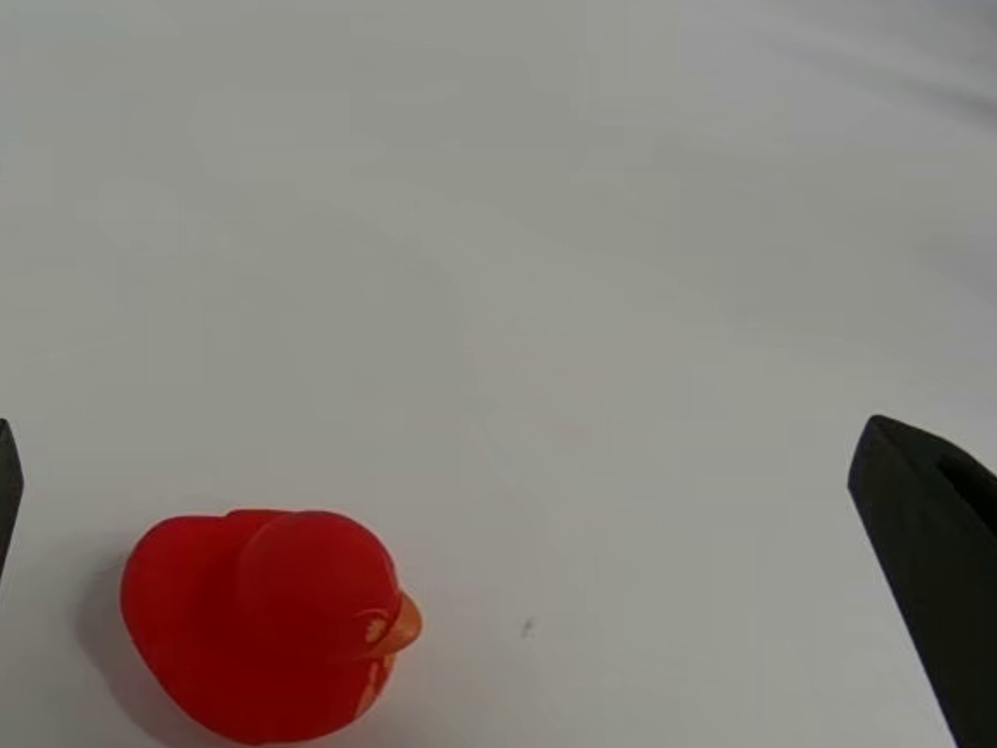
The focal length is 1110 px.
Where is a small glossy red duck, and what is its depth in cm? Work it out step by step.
Location: (270, 615)
Edges: (135, 641), (418, 609)
Size in pixels = √((418 - 135)² + (641 - 609)²) = 285 px
True size ≈ 5.1 cm
Depth = focal length × true size / size in pixels = 1110 × 5.1 / 285 = 19.9 cm
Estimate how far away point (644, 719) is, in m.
0.212
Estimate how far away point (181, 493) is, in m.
0.233
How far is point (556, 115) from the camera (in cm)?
31.6
